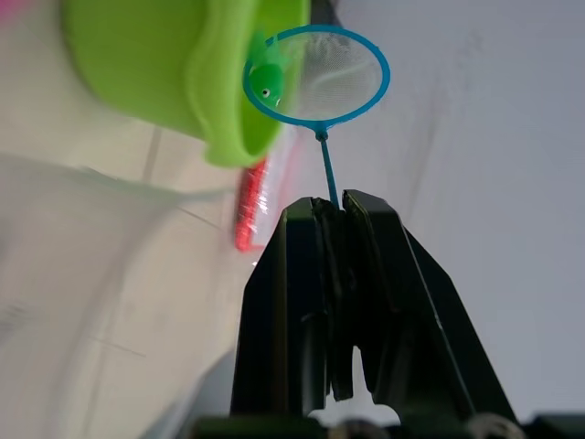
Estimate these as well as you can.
1. Who's closer to the camera, pixel [375, 240] or the green fish located at [267, 80]?
A) pixel [375, 240]
B) the green fish located at [267, 80]
A) pixel [375, 240]
2. Distance from camera to pixel [427, 103] minus distance to pixel [498, 418]: what is it?
A) 14.1 cm
B) 29.0 cm
C) 59.7 cm
D) 6.8 cm
C) 59.7 cm
3. Report the depth value at pixel [345, 267].
A) 24.7 cm
B) 6.7 cm
C) 3.5 cm
D) 12.9 cm
B) 6.7 cm
